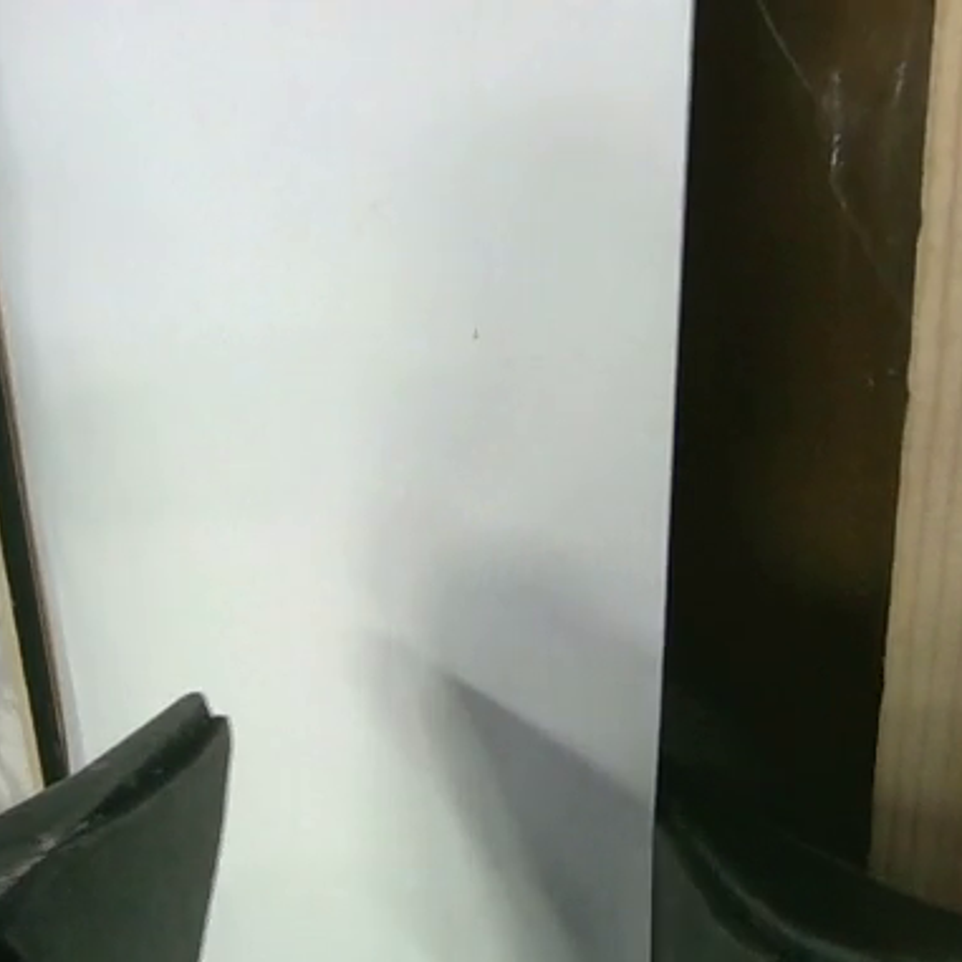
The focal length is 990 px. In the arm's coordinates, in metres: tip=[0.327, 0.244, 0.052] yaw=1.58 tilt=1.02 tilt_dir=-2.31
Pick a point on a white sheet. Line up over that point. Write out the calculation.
White sheet: at (339, 258)
Going straight down, the gripper lands at: (545, 697)
Error right in the image ≈ -0.052 m
Error up in the image ≈ 0.074 m
Image right, in the arm's axes = (cos(yaw), sin(yaw)) = (cos(1.58), sin(1.58)) = (-0.009, 1.000)
Image up, in the arm's axes = (-sin(yaw), cos(yaw)) = (-1.000, -0.009)
Move = error right · image right + error up · image up = -0.052 · (-0.009, 1.000) + 0.074 · (-1.000, -0.009) = (-0.074, -0.053) m
Goal = tip + move = (0.327, 0.244) + (-0.074, -0.053) = (0.253, 0.191) m
Length of the move = √((-0.074)² + (-0.053)²) = 0.091 m
Lined up to begin with (within 0.02 m)? 0.091 ≥ 0.02, so no
